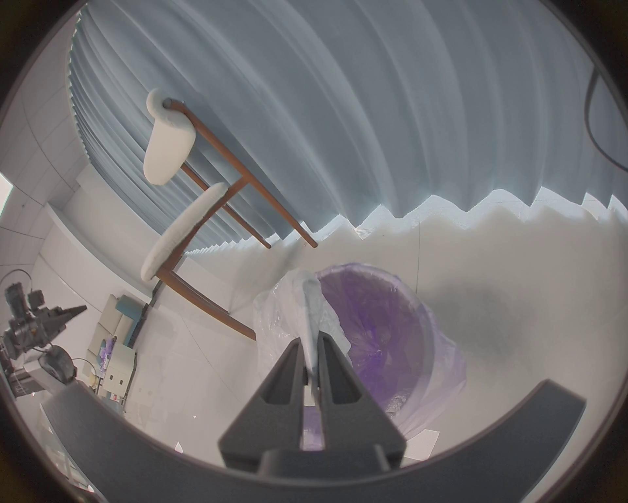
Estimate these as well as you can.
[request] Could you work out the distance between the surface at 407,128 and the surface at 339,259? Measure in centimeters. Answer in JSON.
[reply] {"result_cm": 44.5}
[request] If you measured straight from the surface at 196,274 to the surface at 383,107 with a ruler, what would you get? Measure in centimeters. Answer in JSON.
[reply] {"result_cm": 187.8}
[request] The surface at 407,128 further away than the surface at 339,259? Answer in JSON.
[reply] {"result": false}
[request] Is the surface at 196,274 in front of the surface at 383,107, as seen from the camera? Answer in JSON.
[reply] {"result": false}
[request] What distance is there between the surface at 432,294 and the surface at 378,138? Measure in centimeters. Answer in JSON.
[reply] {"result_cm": 39.5}
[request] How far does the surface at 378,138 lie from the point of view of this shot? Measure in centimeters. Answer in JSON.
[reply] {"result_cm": 34.0}
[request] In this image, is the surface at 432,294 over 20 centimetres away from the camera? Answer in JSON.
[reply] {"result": true}
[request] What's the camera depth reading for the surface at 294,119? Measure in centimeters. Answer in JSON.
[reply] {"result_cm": 35.9}
